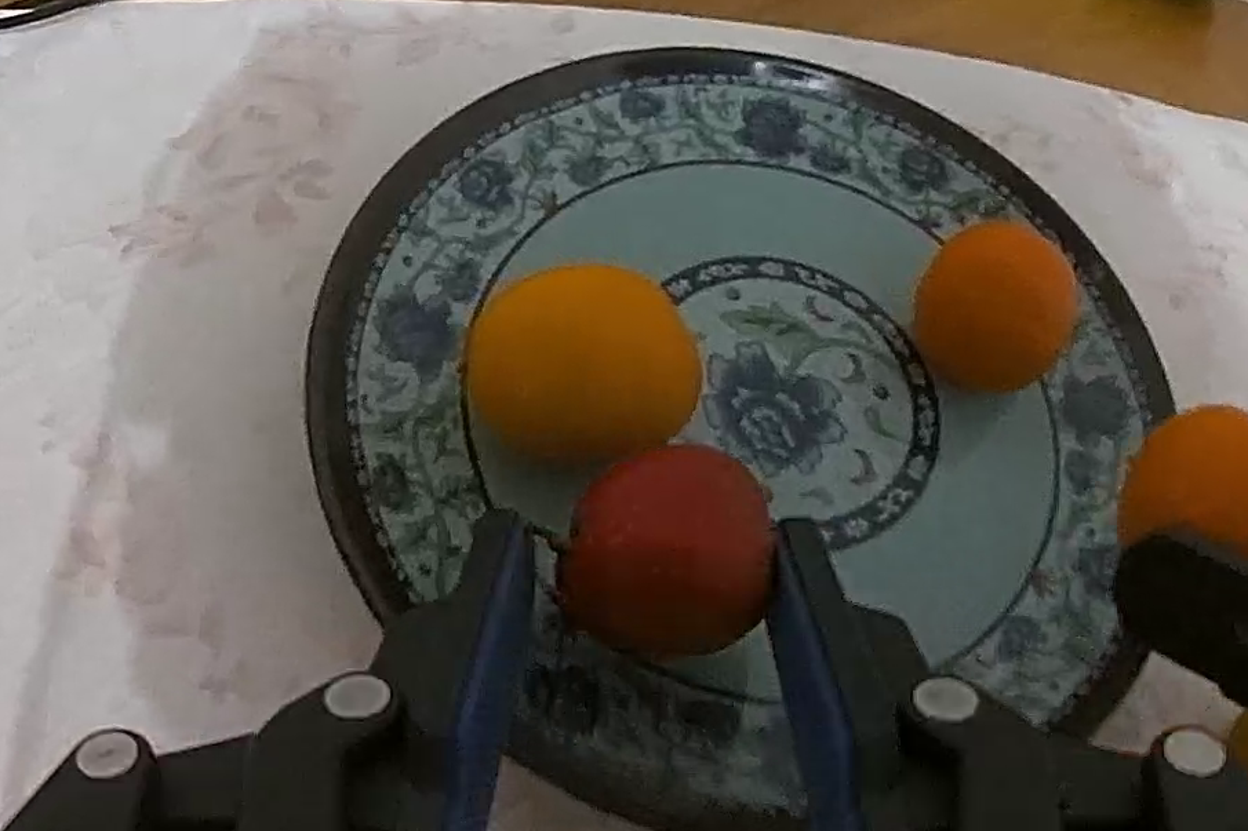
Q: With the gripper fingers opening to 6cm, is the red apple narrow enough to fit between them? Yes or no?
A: Yes
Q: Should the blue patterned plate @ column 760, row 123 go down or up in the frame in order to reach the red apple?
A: Down
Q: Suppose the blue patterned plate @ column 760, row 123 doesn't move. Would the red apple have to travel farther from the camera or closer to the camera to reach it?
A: Farther
